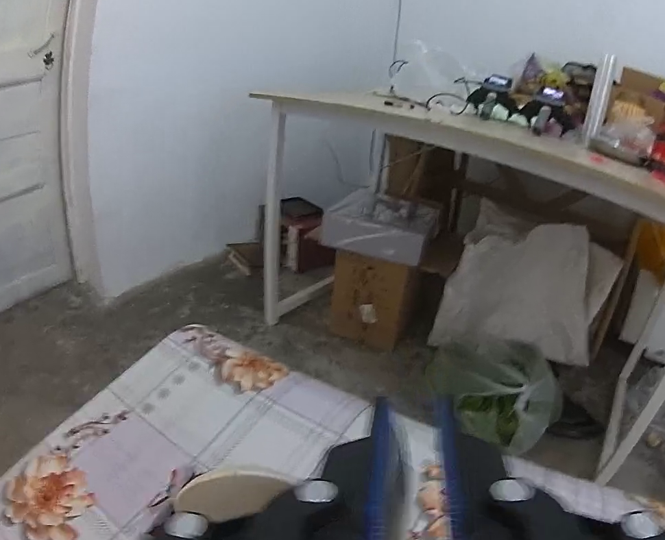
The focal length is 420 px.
Q1. How far away from the viewer does pixel (642, 134) sit?
A1. The camera sees pixel (642, 134) at a depth of 1.054 m.

Q2. How far away from the viewer does pixel (380, 528) sit?
A2. The camera sees pixel (380, 528) at a depth of 0.066 m.

Q3. How far away from the viewer does pixel (173, 349) sit?
A3. The camera sees pixel (173, 349) at a depth of 0.472 m.

Q4. How far away from the viewer does pixel (254, 383) sit?
A4. The camera sees pixel (254, 383) at a depth of 0.433 m.

Q5. How far away from the viewer does pixel (391, 503) sit?
A5. The camera sees pixel (391, 503) at a depth of 0.077 m.

Q6. How far away from the viewer does pixel (565, 431) sit?
A6. The camera sees pixel (565, 431) at a depth of 0.966 m.

